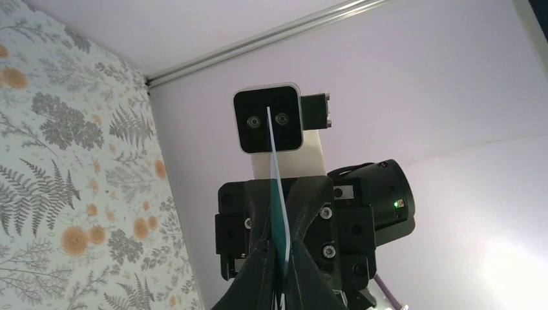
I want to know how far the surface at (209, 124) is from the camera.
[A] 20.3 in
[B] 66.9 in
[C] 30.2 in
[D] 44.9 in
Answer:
C
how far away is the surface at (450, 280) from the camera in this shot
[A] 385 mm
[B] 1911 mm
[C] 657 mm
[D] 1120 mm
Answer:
C
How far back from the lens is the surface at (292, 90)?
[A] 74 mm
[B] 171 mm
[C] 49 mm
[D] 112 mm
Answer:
B
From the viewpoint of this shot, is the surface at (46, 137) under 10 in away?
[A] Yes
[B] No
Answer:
B
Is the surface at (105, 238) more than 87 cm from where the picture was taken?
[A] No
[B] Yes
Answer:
A
